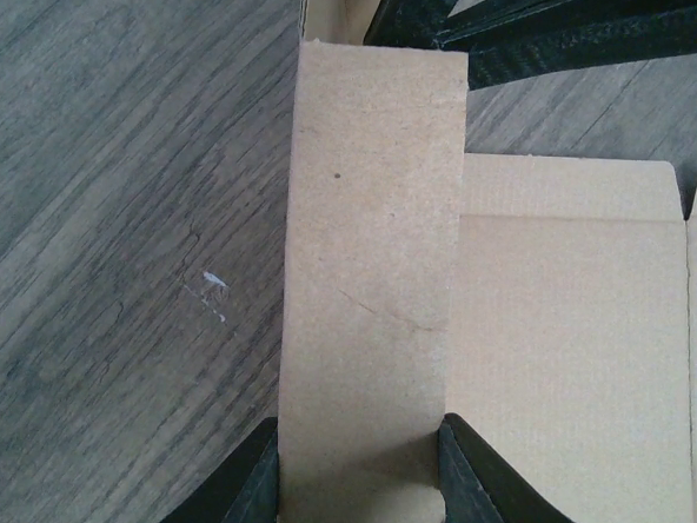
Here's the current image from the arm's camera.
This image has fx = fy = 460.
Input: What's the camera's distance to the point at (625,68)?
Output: The camera is separated from the point at (625,68) by 22.3 centimetres.
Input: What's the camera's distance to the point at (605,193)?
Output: The camera is separated from the point at (605,193) by 21.3 centimetres.
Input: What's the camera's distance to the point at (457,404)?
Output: The camera is separated from the point at (457,404) by 20.2 centimetres.
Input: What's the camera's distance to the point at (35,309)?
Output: The camera is separated from the point at (35,309) by 20.4 centimetres.
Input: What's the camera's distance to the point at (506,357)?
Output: The camera is separated from the point at (506,357) by 20.6 centimetres.
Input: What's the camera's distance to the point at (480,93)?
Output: The camera is separated from the point at (480,93) by 21.8 centimetres.
